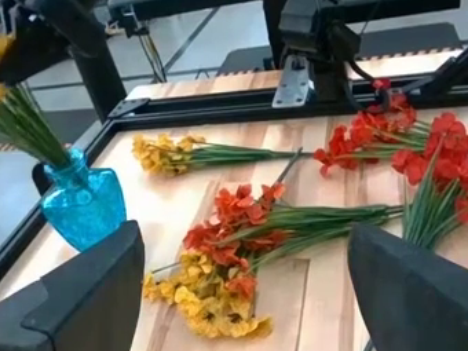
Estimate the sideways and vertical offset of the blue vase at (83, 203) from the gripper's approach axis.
14.3 cm left and 14.5 cm down
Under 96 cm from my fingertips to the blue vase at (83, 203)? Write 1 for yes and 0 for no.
1
